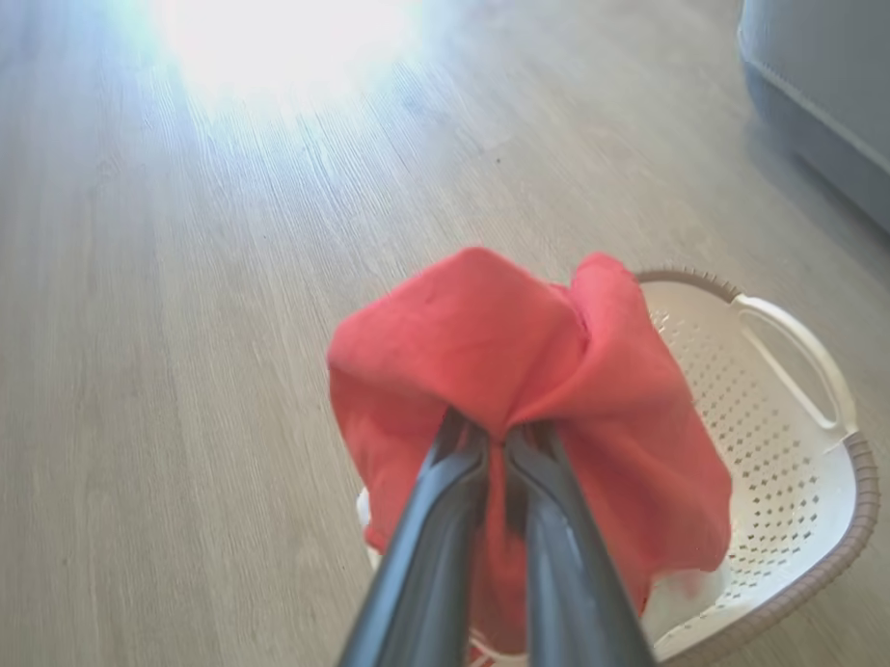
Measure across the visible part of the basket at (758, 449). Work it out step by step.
Physical size ≈ 20.2 cm
Opposite edges: (757, 298), (761, 630)
Size in pixels = √((761 − 757)² + (630 − 298)²) = 332 px
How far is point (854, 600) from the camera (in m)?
0.380
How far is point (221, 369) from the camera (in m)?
0.570
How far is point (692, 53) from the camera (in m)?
0.717
